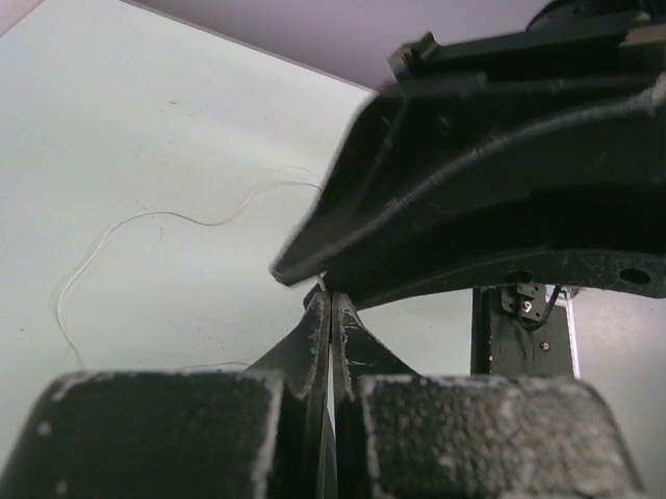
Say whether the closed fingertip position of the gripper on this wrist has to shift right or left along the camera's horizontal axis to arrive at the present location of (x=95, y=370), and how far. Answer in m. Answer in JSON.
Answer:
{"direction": "left", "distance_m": 0.221}

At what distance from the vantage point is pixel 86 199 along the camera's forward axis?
0.454 metres

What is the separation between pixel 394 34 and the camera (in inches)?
26.72

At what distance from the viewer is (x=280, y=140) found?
0.579 m

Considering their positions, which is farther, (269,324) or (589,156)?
(269,324)

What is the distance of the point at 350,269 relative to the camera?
138 millimetres

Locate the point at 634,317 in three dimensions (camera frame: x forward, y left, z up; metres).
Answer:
(0.592, -0.445, -0.110)

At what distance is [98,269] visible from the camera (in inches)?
16.42

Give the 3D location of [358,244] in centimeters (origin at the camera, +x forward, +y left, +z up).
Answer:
(13.0, -0.7, 0.0)

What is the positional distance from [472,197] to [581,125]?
0.033 m

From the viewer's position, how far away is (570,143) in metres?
0.096

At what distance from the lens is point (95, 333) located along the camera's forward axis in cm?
38.6

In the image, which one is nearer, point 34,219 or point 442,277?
point 442,277

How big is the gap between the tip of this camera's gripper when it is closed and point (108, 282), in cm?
35.3

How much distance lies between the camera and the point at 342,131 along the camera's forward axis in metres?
0.622

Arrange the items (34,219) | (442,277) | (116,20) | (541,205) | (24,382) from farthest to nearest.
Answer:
(116,20)
(34,219)
(24,382)
(442,277)
(541,205)

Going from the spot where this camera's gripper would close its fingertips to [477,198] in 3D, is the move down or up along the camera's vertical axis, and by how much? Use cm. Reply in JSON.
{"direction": "up", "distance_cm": 3.1}

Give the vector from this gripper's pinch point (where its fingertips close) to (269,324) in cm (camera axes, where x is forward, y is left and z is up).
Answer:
(28.7, 7.0, -6.9)

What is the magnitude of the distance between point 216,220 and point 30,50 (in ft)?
1.162

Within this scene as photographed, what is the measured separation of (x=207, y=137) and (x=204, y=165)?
0.050 meters

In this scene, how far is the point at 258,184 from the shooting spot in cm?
52.9

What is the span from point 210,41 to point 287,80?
139mm

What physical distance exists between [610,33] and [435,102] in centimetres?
4.0

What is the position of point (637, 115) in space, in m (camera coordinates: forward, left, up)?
(0.085, -0.064, 0.027)

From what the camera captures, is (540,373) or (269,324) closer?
(269,324)

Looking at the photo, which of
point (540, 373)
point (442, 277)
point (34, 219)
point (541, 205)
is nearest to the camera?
point (541, 205)

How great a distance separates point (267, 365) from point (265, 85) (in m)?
0.616
